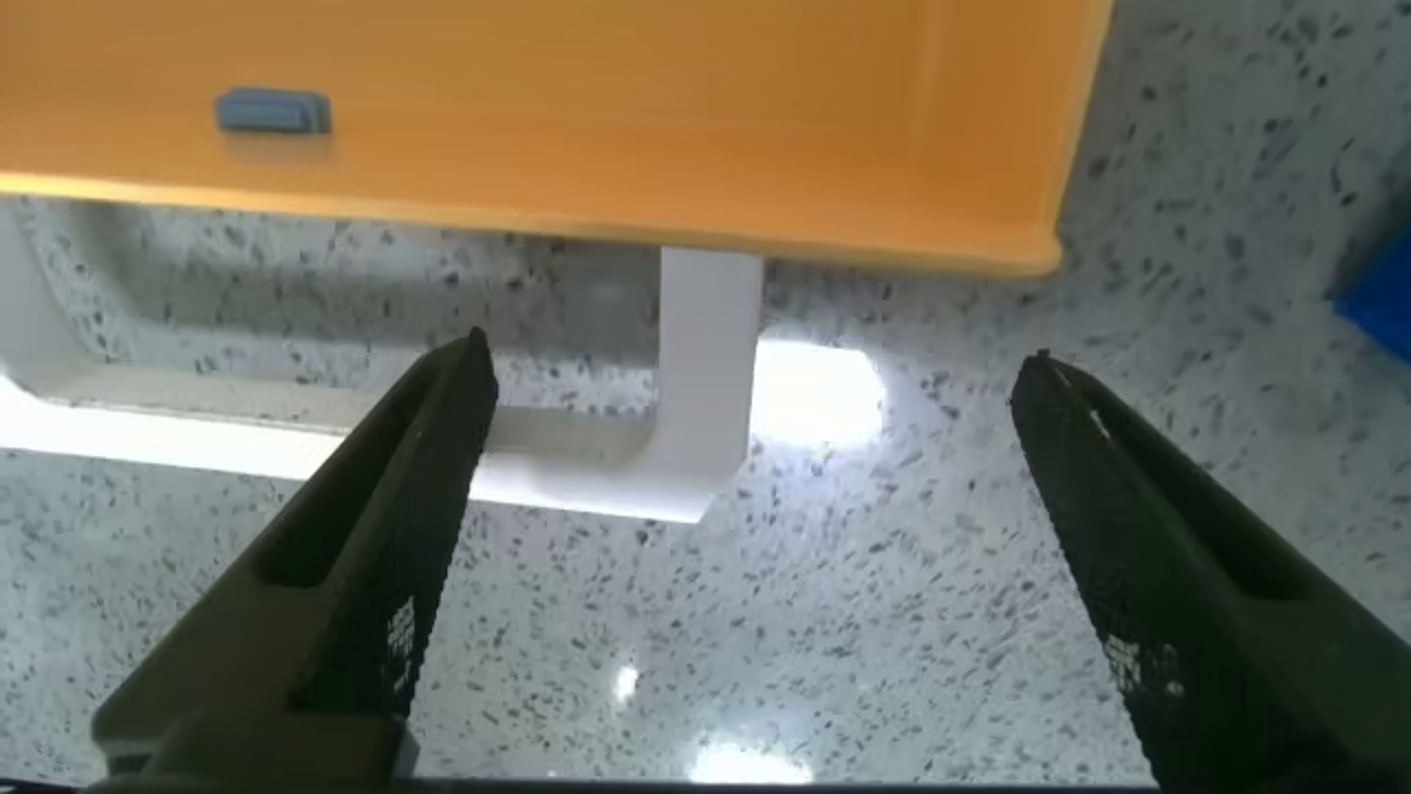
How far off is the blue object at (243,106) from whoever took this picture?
About 4.5 inches.

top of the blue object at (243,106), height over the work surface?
About 0.8 inches.

